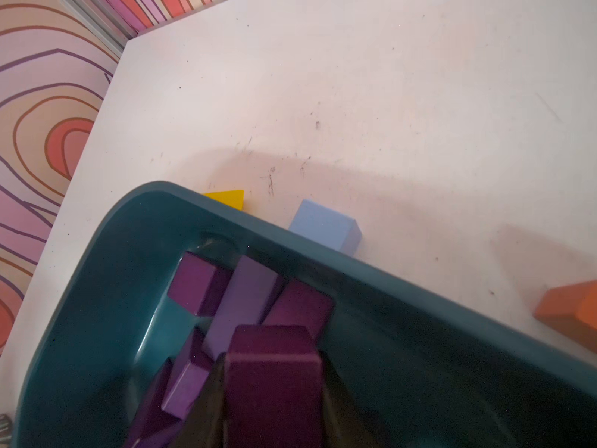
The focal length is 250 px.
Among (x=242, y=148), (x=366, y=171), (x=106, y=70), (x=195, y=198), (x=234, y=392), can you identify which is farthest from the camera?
(x=106, y=70)

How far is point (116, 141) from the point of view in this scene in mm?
293

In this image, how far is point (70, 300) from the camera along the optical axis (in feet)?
0.48

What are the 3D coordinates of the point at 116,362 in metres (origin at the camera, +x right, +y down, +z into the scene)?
(-0.139, 0.099, 0.177)

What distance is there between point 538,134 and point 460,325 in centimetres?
12.4

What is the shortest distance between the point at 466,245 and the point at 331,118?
115 millimetres

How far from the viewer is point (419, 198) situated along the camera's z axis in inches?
6.01

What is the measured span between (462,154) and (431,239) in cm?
4.9

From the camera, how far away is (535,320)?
0.12 m

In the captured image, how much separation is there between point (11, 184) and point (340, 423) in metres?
0.47

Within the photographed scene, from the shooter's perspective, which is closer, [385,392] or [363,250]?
[385,392]

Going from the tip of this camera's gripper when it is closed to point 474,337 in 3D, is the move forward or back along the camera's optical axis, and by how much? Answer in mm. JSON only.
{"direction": "back", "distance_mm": 21}

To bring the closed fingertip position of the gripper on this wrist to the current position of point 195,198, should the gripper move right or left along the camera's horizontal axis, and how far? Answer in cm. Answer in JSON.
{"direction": "left", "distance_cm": 4.2}

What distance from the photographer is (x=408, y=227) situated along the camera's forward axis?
0.15 meters

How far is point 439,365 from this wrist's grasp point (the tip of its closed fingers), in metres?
0.08

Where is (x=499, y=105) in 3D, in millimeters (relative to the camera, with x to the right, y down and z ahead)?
(110, -61, 152)

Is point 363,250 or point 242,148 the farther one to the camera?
point 242,148

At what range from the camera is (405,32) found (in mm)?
188

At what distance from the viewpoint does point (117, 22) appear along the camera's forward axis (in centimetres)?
37.0

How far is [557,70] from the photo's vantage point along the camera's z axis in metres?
0.15

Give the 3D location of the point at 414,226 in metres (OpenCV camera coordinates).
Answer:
(0.064, 0.001, 0.149)

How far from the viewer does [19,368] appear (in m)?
0.24

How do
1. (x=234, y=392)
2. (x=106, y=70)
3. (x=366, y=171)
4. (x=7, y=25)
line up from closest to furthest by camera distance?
1. (x=234, y=392)
2. (x=366, y=171)
3. (x=7, y=25)
4. (x=106, y=70)

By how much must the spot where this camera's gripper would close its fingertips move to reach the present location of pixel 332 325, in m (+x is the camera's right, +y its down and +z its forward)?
(0.029, 0.004, 0.052)

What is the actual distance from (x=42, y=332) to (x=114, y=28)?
425mm

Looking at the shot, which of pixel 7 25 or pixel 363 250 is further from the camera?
pixel 7 25

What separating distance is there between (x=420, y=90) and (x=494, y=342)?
150 mm
